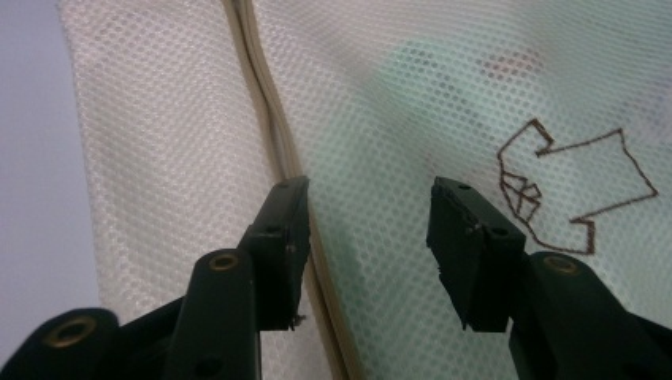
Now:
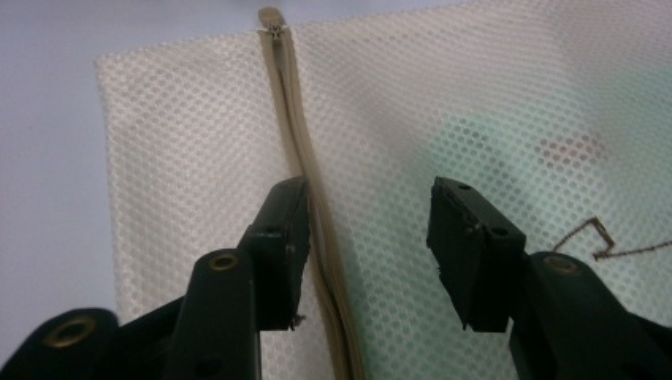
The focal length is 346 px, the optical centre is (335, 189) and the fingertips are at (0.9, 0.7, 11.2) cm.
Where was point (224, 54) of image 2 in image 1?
out of view
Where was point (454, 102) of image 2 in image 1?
[400, 26]
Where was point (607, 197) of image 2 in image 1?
[544, 99]
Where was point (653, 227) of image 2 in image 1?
[587, 124]
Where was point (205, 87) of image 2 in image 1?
[166, 25]
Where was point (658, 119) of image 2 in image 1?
[588, 33]
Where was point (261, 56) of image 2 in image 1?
out of view
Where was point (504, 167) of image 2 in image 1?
[450, 80]
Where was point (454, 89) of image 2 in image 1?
[400, 14]
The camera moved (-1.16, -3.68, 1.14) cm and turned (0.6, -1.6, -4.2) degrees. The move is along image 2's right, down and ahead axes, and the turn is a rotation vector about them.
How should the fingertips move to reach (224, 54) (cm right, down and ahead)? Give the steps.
In image 1: out of view, so can't triangulate
Depth ~ 16.4 cm
Right of the camera = (x - centre x) * depth / focal length = (224 - 335) * 16.4 / 346 = -5.3 cm
Down from the camera = (y - centre y) * depth / focal length = (54 - 189) * 16.4 / 346 = -6.4 cm
From the fingertips = (right, down, depth) - fingertips = (-5.3, -6.4, 16.4) - (0.9, 0.7, 11.2) = (-6.2, -7.1, 5.2) cm
If I closed now, would that point be between the fingertips? no
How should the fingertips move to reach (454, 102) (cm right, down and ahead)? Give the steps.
In image 1: (400, 26)
Lens distortion: small
Without the rotation = (400, 26) rotated by (-0.6, 1.6, 4.2) degrees = (421, 35)
Parallax in y = 35 - 102 = -67 px
Pixels from centre = 35 - 189 = -154 px
Depth = (focal length * move down - pixels from centre * move ahead) / parallax = (346 * (-3.68) - (-154) * 1.14) / (-67) = (-1273.28 - (-175.56)) / (-67) = -1097.72 / (-67) = 16.4 cm
Right of the camera = (x - centre x) * depth / focal length = (454 - 335) * 16.4 / 346 = 5.6 cm
Down from the camera = (y - centre y) * depth / focal length = (102 - 189) * 16.4 / 346 = -4.1 cm
From the fingertips = (right, down, depth) - fingertips = (5.6, -4.1, 16.4) - (0.9, 0.7, 11.2) = (4.7, -4.8, 5.2) cm
If I closed now, would that point be between the fingertips? no
